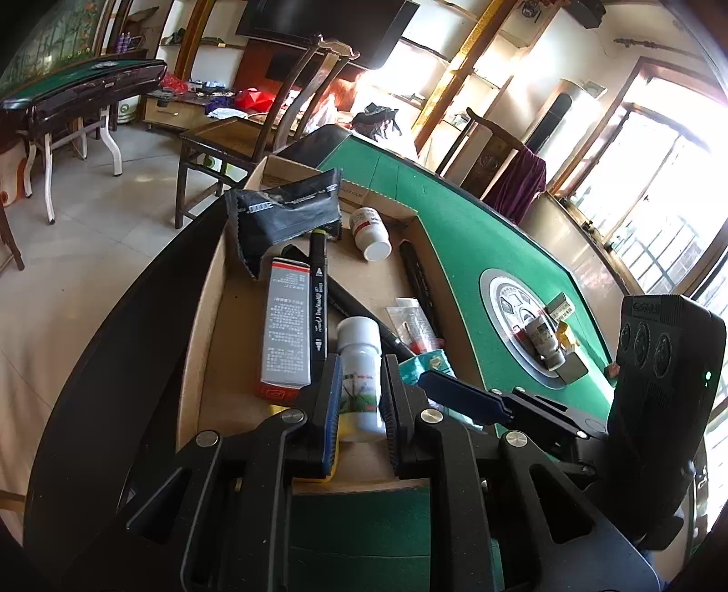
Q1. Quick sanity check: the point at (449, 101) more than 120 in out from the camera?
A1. nope

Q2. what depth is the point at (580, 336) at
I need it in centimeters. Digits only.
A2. 47.5

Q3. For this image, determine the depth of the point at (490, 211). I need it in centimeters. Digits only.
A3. 67.4

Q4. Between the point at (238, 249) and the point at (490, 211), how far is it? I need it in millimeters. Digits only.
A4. 686

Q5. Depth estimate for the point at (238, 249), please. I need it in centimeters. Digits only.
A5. 17.8

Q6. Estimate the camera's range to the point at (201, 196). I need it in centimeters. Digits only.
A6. 121.9

